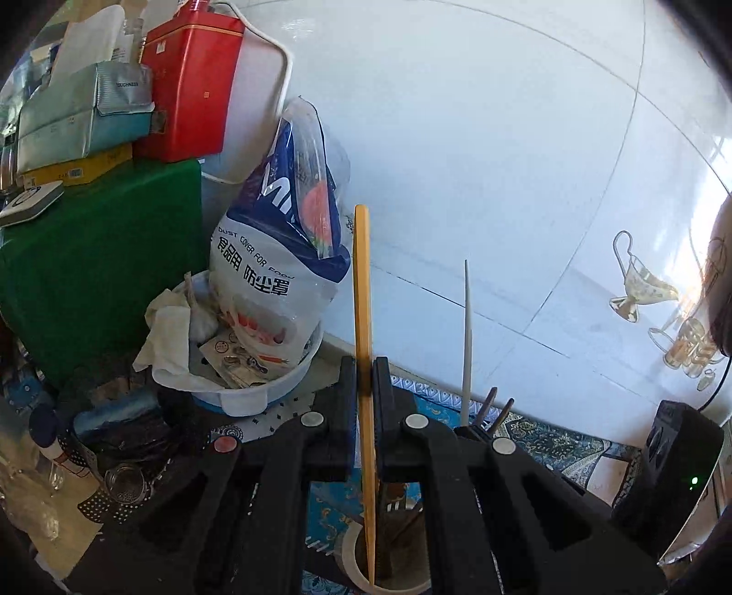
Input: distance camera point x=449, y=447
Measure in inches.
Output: Approximately 2.6 inches.
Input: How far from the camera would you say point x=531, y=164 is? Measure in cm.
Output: I'd estimate 19.1 centimetres.
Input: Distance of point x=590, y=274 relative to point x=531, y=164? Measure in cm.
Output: Straight line: 12.1 centimetres.
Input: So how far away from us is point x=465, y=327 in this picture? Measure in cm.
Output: It's about 29.2 centimetres away.
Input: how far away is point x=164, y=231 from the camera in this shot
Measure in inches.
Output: Close to 9.8 inches.
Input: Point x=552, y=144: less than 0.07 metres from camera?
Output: no
